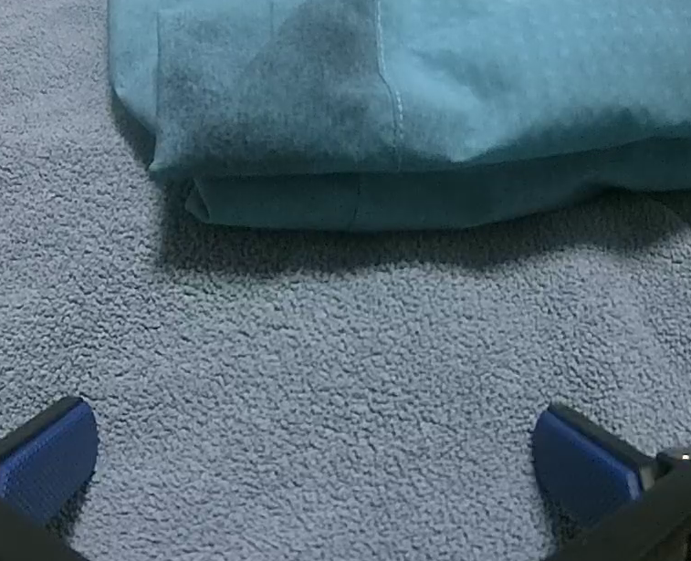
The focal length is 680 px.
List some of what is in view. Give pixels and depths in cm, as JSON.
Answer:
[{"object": "folded garment", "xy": [477, 3], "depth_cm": 16.0}]

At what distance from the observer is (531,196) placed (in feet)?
0.52

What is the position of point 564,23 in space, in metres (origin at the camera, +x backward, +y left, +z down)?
(-0.150, -0.054, -0.061)

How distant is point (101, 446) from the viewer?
0.421ft

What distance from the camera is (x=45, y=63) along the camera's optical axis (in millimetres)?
210

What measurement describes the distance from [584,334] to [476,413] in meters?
0.03

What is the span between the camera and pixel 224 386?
0.14m

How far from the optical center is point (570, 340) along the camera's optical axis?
143mm

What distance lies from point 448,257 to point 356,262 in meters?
0.02

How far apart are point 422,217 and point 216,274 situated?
0.05 metres

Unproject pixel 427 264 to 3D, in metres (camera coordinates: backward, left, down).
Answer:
(-0.155, -0.019, -0.003)

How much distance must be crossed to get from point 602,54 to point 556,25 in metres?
0.01

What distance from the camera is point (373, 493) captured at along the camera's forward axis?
0.402 feet

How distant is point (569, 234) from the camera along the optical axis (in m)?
0.16

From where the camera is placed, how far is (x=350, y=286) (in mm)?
151
